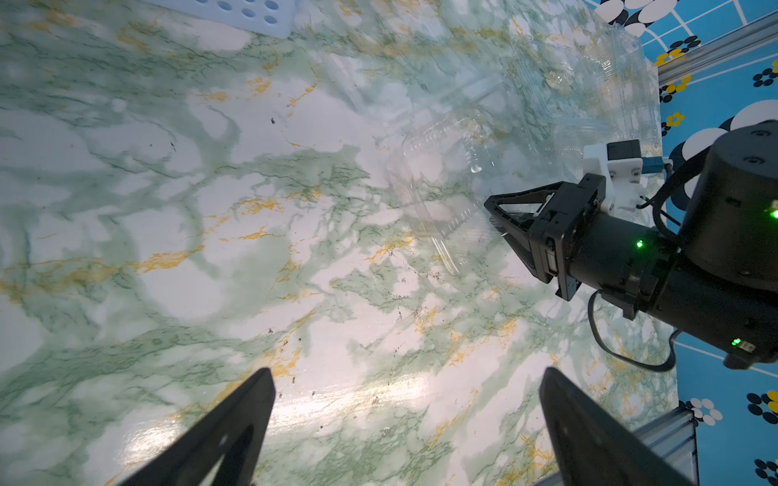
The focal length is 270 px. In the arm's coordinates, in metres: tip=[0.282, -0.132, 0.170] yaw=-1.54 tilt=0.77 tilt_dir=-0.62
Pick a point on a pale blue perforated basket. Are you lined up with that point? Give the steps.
Pale blue perforated basket: pixel (260, 15)
Spot straight below the gripper: (308, 313)
Offset right in the image: about -0.049 m
Offset up in the image: about 0.231 m
Image right, in the arm's axes = (cos(yaw), sin(yaw)) = (cos(-1.54), sin(-1.54)) = (0.031, -1.000)
Image up, in the arm's axes = (-sin(yaw), cos(yaw)) = (1.000, 0.031)
Move = offset right * image right + offset up * image up = -0.049 * (0.031, -1.000) + 0.231 * (1.000, 0.031) = (0.229, 0.056) m
Target = tip + move = (0.282, -0.132) + (0.229, 0.056) = (0.511, -0.076) m
Distance to move = sqrt(0.229^2 + 0.056^2) = 0.236 m
Lined up (within 0.02 m)? 0.236 >= 0.02, so no
